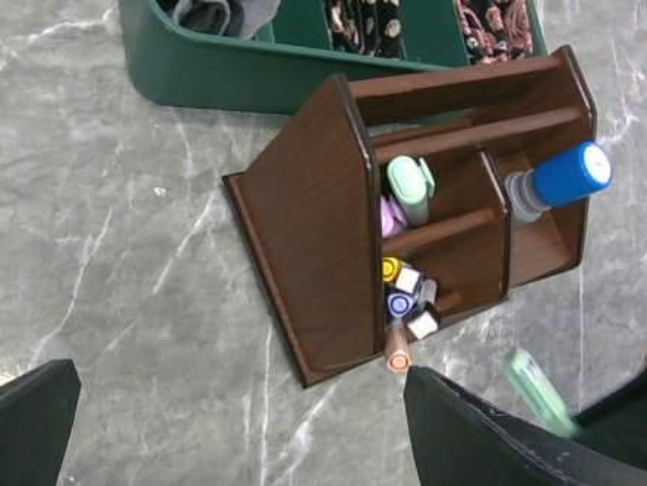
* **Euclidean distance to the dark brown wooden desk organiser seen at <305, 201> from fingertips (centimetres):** 18.0
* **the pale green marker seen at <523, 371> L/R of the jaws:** right
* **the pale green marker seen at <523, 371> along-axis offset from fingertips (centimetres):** 13.4
